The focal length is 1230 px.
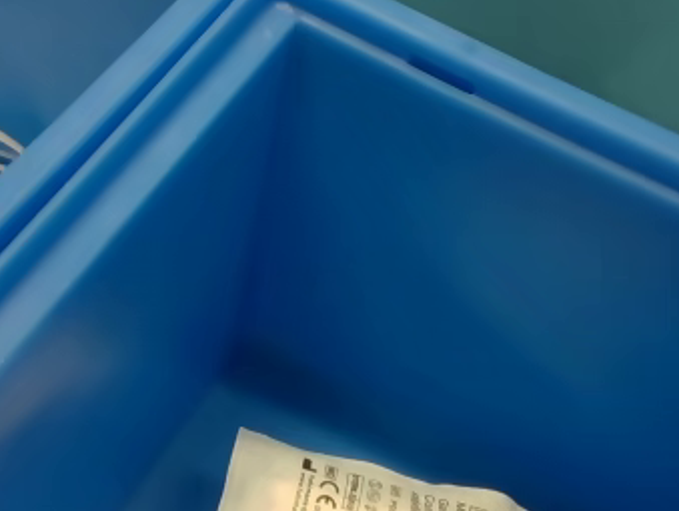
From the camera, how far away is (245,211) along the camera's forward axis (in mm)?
294

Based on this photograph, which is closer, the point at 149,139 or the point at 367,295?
the point at 149,139

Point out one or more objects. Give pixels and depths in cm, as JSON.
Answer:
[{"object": "blue bin", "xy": [485, 189], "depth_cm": 27.0}]

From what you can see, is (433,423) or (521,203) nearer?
(521,203)

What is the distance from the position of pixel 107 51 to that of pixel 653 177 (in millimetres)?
141

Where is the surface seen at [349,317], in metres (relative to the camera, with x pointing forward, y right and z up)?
(0.320, 0.003, -0.016)

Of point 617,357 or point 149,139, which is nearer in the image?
point 149,139

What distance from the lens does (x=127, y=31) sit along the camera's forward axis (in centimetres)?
31.1

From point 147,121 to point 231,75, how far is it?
0.026 metres

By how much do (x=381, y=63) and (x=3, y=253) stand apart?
0.094m

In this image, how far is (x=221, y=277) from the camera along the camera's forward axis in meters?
0.303

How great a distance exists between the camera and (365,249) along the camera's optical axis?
30.1 cm

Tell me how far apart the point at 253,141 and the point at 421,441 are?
0.108 metres

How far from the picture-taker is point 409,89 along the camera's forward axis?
26.2 cm

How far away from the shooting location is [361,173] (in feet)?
0.938

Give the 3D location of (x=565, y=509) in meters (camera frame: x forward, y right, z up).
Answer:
(0.329, 0.061, -0.068)

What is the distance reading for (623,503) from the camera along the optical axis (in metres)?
0.317

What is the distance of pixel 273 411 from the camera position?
0.352 meters
